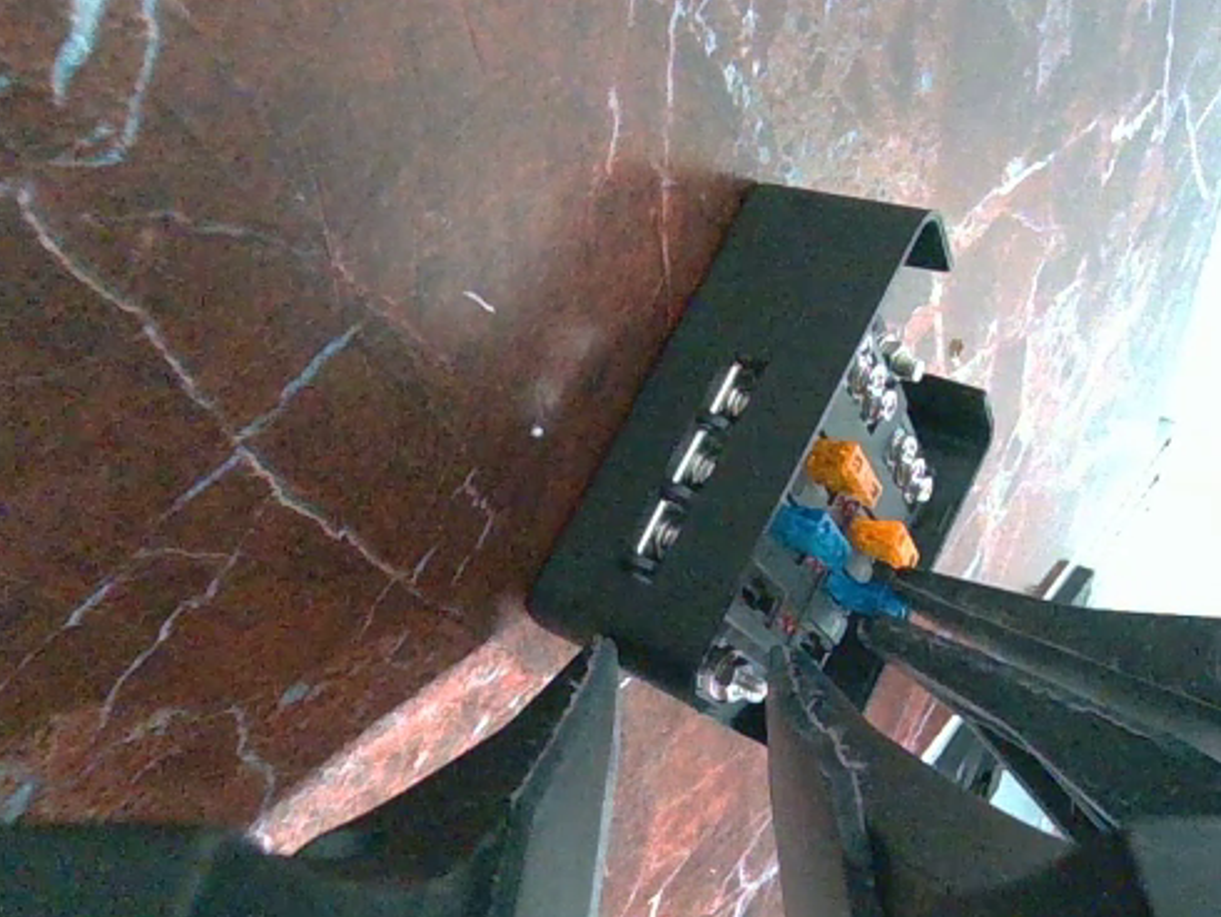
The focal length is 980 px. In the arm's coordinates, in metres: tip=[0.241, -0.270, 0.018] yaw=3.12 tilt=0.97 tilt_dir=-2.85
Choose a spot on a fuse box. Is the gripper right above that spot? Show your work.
Fuse box: at (718, 387)
Where the gripper would land: (654, 656)
Error right in the picture: about 0.026 m
Error up in the picture: about 0.033 m
Picture right, in the arm's axes = (cos(yaw), sin(yaw)) = (cos(3.12), sin(3.12)) = (-1.000, 0.022)
Picture up, in the arm's axes = (-sin(yaw), cos(yaw)) = (-0.022, -1.000)
Move = error right * picture right + error up * picture up = 0.026 * (-1.000, 0.022) + 0.033 * (-0.022, -1.000) = (-0.027, -0.032) m
Goal = tip + move = (0.241, -0.270) + (-0.027, -0.032) = (0.214, -0.302) m
Length of the move = sqrt((-0.027)^2 + (-0.032)^2) = 0.042 m
Lined up (within 0.02 m)? 0.042 >= 0.02, so no
